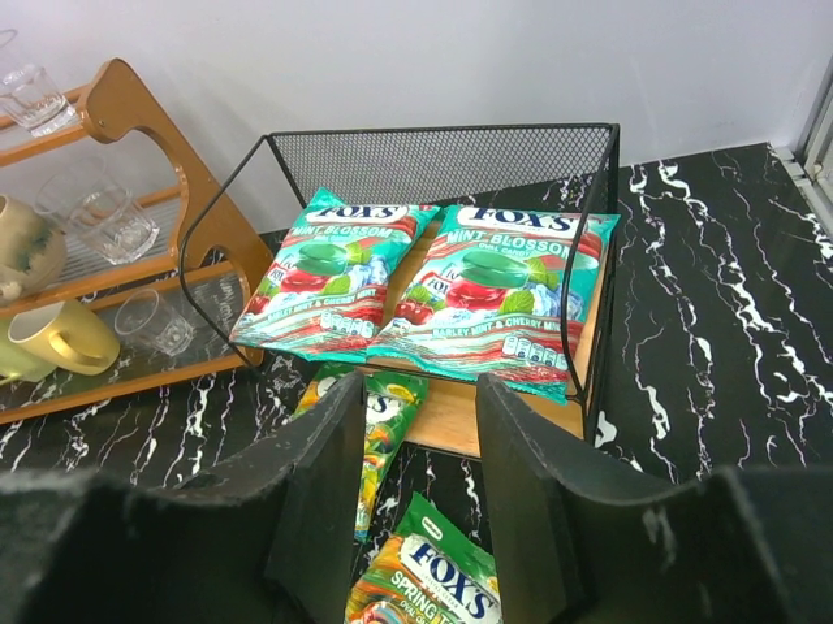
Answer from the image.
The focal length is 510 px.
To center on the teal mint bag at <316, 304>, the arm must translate left.
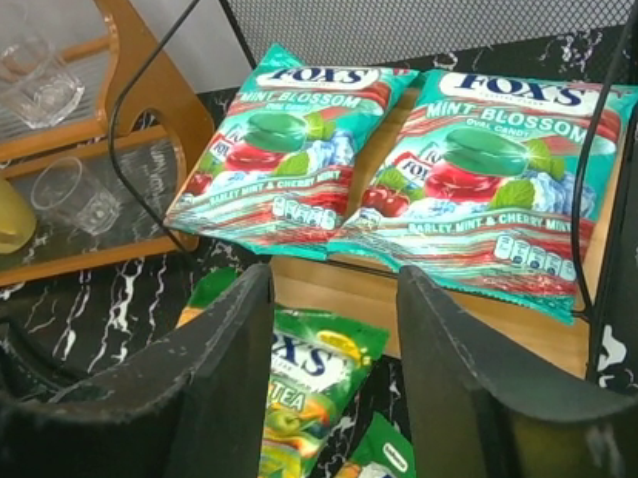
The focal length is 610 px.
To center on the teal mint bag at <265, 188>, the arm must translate left.
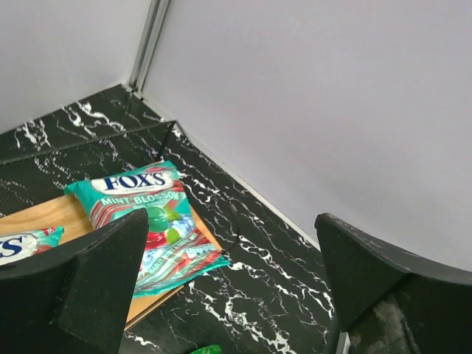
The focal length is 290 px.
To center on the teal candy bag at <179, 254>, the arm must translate left.
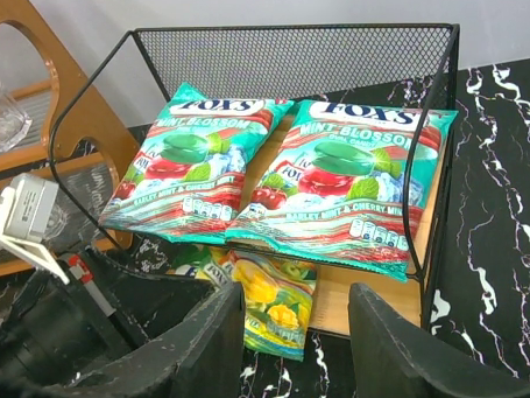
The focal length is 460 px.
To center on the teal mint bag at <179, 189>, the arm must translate left.
